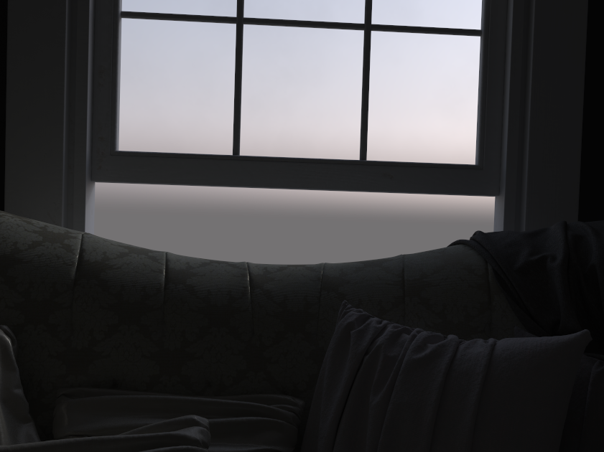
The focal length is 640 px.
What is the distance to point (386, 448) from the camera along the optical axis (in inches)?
45.7

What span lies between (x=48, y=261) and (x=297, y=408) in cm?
68

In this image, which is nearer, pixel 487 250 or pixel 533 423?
pixel 533 423

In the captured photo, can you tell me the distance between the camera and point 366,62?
215 centimetres

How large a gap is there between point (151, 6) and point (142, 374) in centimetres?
127

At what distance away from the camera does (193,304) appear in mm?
1527

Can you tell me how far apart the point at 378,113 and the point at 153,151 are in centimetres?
77

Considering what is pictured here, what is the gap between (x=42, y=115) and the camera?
2024mm

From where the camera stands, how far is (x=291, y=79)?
2.15 m

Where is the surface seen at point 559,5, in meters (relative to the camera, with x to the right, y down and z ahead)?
(0.84, -0.72, 2.06)

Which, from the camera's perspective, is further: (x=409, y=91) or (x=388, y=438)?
(x=409, y=91)

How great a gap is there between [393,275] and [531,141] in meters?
0.80

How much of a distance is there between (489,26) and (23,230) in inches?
62.3

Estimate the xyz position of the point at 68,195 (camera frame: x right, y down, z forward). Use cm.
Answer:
(-75, -10, 208)

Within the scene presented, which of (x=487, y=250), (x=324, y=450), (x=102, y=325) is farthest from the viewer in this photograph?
(x=487, y=250)

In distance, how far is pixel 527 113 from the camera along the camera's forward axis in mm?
2083

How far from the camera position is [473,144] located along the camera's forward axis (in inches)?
85.5

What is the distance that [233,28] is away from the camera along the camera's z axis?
215 cm

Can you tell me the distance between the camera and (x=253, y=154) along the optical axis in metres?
2.15

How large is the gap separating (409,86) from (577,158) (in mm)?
604

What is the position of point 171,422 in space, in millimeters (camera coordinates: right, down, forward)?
(-253, 381, 1233)

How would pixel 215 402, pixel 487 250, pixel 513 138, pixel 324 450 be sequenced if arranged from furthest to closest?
pixel 513 138
pixel 487 250
pixel 215 402
pixel 324 450

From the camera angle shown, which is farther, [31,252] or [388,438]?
[31,252]
